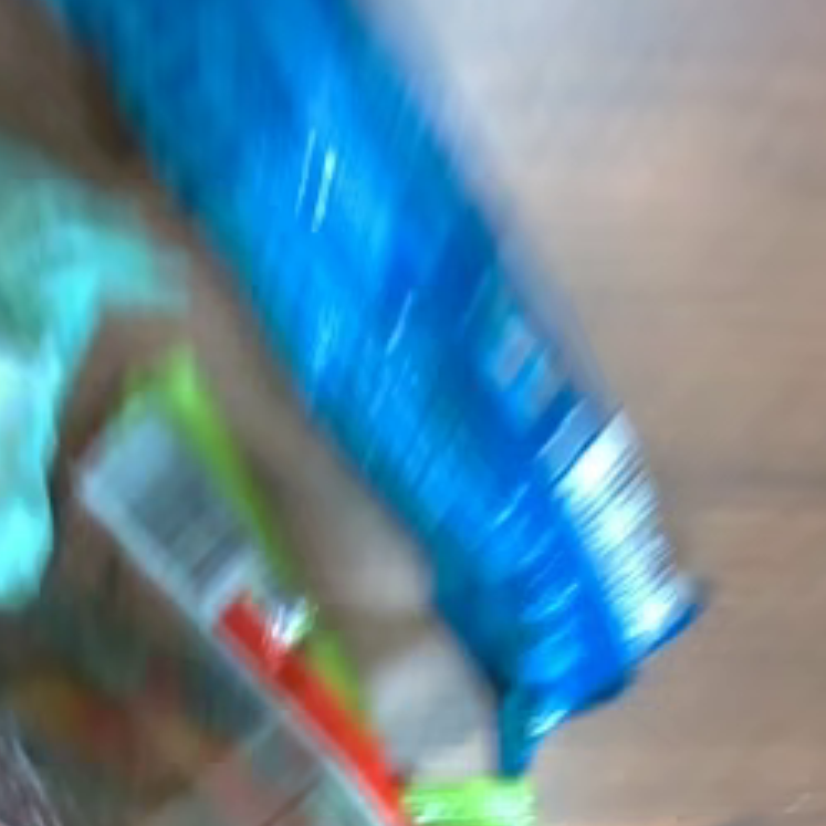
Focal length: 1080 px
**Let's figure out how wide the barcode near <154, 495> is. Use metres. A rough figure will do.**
approximately 0.02 m

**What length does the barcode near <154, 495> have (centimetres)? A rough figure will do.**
approximately 4 cm

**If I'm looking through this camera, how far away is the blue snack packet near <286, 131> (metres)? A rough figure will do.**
approximately 0.17 m

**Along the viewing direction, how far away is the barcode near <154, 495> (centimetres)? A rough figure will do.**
approximately 21 cm

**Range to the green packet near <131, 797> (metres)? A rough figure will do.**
approximately 0.20 m

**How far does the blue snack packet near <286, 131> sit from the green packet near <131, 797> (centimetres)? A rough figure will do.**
approximately 12 cm

